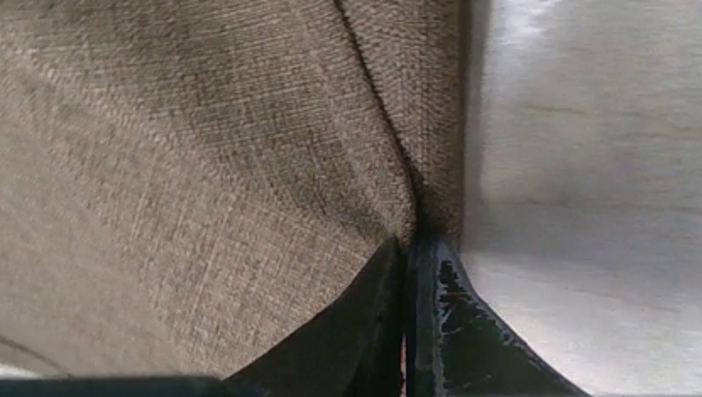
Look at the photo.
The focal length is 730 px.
Along the camera's viewing axis, the surface at [349, 156] is 15.1 centimeters out.
The estimated depth of the surface at [66, 65] from the camera is 16.7 centimeters.
Of the two, the surface at [450, 65] and the surface at [264, 80], the farther is the surface at [264, 80].
The depth of the surface at [479, 208] is 14.6 centimeters.
The distance of the surface at [479, 208] from the surface at [349, 156] is about 2.9 centimeters.
The picture puts the surface at [361, 152] at a depth of 14.7 centimeters.
